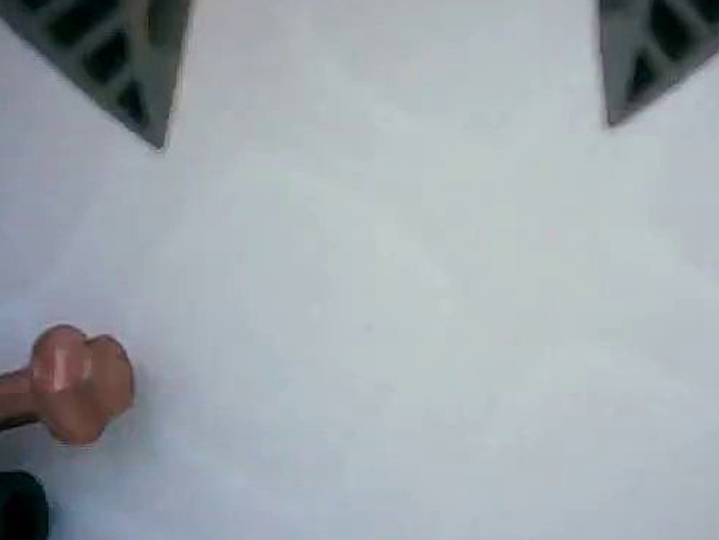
* **estimated depth of the surface at (493, 355) (cm):** 25.8
* **the surface at (296, 208) z-depth (cm):** 23.7
* **distance the surface at (196, 43) to the surface at (53, 371) (cm):** 11.4
* **true distance the surface at (493, 355) to the surface at (474, 300) (cm):** 2.3
* **depth reading for the surface at (53, 371) (cm):** 18.6
* **depth of the surface at (488, 503) (cm):** 26.8
* **the surface at (80, 267) camera range (cm):** 23.0
* **the surface at (474, 300) depth (cm):** 25.3
